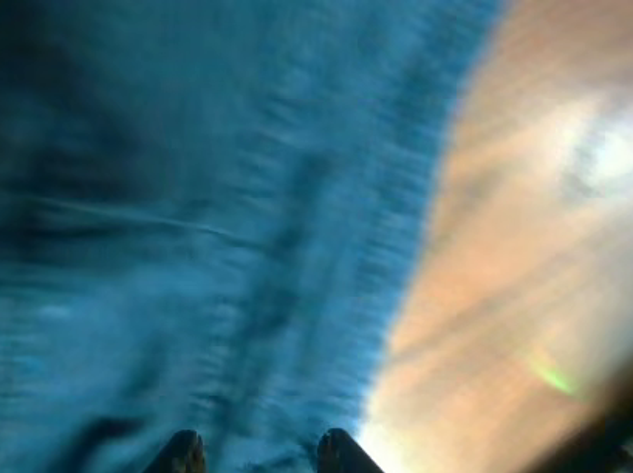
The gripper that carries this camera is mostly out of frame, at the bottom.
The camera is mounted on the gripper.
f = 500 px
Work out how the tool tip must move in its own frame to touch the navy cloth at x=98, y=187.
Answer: 47 mm left / 32 mm up / 71 mm forward
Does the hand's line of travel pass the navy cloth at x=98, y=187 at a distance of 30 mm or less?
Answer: No
